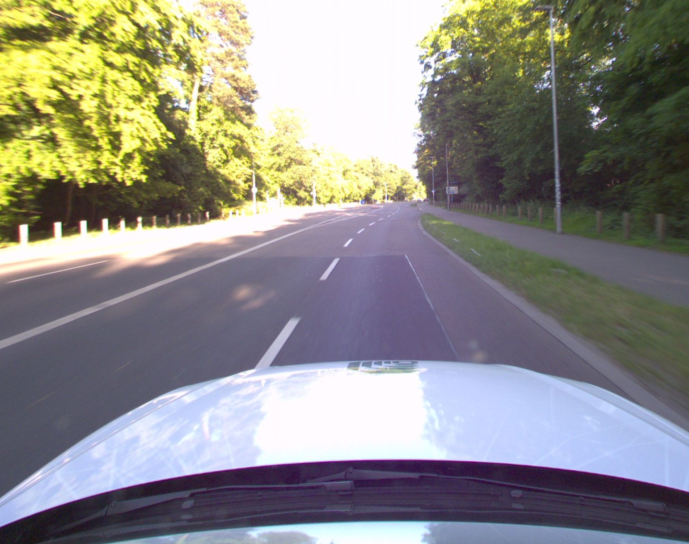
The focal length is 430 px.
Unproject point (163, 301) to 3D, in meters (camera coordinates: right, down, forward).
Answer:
(-2.79, 0.40, 7.19)

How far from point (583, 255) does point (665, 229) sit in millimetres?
4310

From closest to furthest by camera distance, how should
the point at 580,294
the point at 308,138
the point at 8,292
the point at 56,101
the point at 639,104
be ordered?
the point at 580,294 → the point at 8,292 → the point at 639,104 → the point at 56,101 → the point at 308,138

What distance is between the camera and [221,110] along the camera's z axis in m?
41.0

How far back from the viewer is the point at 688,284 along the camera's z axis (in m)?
6.70

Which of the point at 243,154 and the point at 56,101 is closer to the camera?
the point at 56,101

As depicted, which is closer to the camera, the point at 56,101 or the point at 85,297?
the point at 85,297

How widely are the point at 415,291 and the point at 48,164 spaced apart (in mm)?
17531

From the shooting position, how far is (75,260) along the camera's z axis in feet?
40.8

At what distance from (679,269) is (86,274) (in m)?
12.1

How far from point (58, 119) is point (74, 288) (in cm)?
1387

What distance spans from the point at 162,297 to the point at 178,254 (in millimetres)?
6280

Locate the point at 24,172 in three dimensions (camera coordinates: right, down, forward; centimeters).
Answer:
(-1235, -389, 1741)

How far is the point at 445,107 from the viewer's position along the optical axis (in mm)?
33465

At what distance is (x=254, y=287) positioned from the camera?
8024 mm

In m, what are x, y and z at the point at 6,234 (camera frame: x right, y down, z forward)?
(-14.47, -1.78, 19.88)

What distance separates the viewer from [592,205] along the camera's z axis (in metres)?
19.3

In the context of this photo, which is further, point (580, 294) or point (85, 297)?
point (85, 297)

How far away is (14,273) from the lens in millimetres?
10258

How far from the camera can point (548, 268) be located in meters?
8.19

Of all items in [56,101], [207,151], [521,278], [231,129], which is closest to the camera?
[521,278]

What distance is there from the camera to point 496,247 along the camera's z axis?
11543 millimetres

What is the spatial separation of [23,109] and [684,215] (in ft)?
81.5
